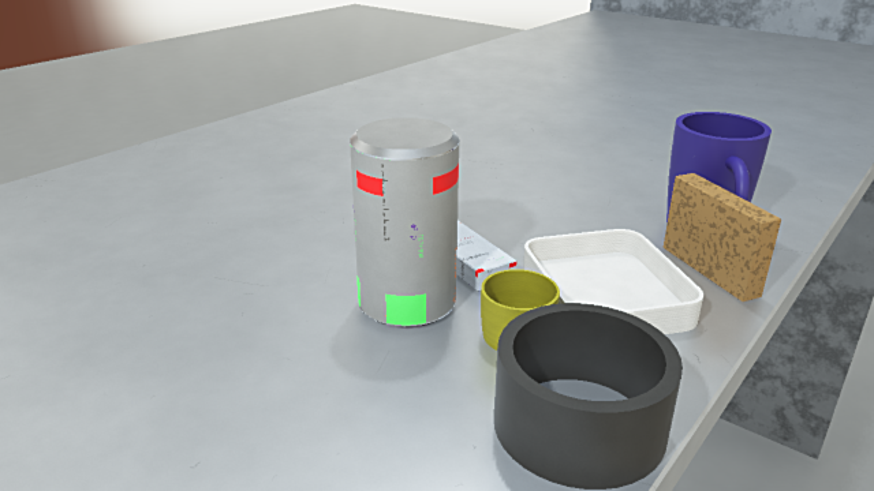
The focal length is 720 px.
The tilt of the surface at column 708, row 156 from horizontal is 88°.
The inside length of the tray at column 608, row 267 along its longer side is 0.10 m.
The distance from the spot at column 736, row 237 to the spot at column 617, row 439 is 0.22 m.
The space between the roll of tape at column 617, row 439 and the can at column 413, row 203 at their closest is 0.07 m.
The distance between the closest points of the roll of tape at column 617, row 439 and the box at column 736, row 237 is 0.14 m.
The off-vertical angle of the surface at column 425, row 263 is 0°.
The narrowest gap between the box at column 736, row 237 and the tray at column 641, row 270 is 0.03 m.
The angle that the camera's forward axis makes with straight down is 62°.
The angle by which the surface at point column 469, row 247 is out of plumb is 90°.
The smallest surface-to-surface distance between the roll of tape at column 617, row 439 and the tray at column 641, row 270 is 0.03 m.
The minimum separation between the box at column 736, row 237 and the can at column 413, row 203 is 0.18 m.
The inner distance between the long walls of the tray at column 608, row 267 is 0.09 m.
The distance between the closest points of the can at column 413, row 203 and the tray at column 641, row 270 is 0.06 m.
